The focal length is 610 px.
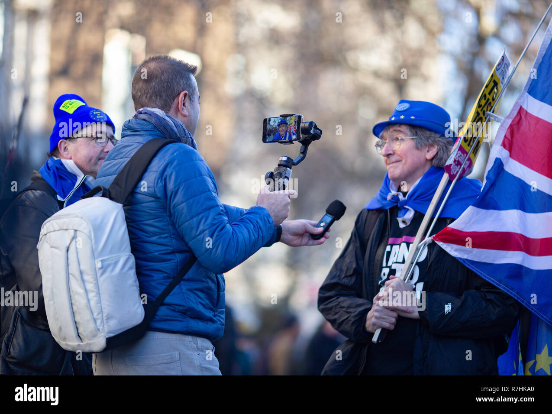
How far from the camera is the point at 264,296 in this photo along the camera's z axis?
1138 centimetres

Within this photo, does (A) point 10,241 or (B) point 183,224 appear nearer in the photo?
(B) point 183,224

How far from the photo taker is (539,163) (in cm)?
332

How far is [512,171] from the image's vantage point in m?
3.38

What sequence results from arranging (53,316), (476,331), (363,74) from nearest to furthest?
(53,316), (476,331), (363,74)

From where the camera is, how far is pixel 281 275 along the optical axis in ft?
37.9

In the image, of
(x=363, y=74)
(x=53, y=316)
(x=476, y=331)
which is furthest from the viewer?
(x=363, y=74)

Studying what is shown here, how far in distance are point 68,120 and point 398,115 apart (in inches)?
80.7

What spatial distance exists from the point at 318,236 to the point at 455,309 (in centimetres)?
79

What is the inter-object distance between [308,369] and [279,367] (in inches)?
90.6

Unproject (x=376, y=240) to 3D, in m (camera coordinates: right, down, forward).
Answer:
(0.59, 0.20, 3.58)

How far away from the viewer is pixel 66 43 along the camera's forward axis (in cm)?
1154

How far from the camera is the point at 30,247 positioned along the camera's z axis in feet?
10.6

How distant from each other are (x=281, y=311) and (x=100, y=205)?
885 centimetres

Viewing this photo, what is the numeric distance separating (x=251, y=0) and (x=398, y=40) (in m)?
3.27

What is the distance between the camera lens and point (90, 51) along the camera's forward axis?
1166 cm

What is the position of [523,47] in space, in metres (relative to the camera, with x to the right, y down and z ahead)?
(4.14, -2.66, 10.16)

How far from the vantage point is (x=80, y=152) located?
375 centimetres

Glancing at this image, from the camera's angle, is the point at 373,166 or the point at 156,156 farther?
the point at 373,166

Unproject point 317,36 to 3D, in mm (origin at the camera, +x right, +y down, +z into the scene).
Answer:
(842, -3487, 12408)

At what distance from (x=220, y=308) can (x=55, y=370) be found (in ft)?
3.96

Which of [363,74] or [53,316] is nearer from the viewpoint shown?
[53,316]

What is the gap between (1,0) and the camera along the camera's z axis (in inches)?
219
